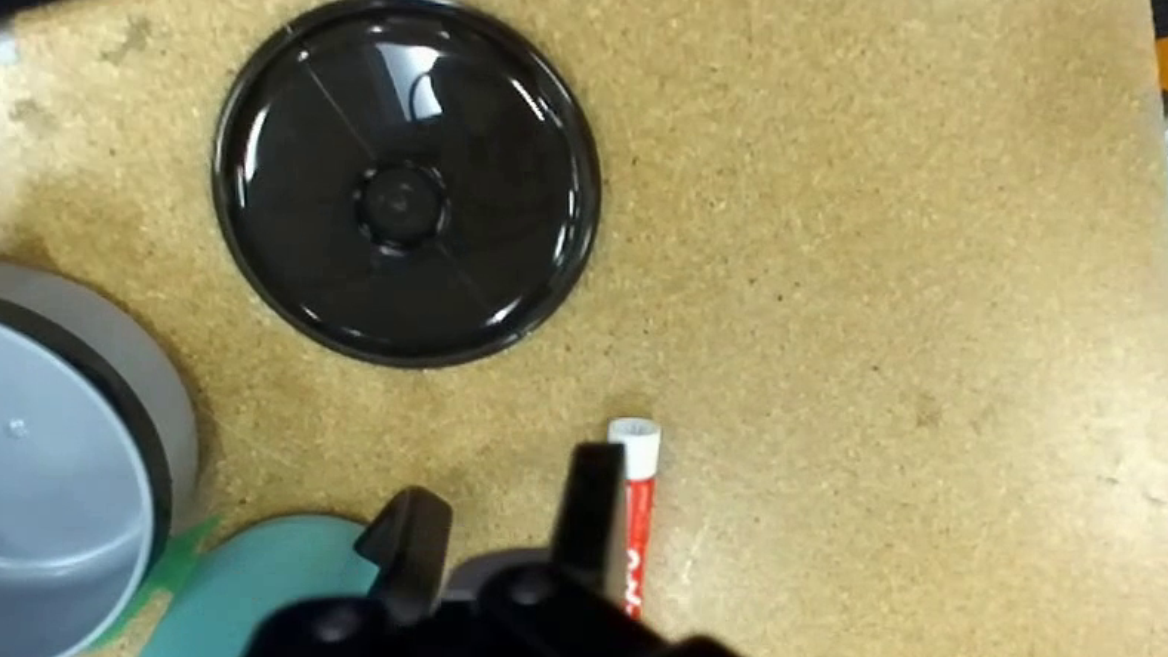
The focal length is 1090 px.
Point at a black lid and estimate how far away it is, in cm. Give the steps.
Pixel: (406, 181)
Edges: (213, 181), (597, 181)
Size in the image = 597 - 213 = 384 px
Physical size: about 12.0 cm
Depth = focal length * physical size / size in the image = 1090 * 12.0 / 384 = 34.1 cm
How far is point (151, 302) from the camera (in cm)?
36.2
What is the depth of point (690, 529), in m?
0.417
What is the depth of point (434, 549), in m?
0.332
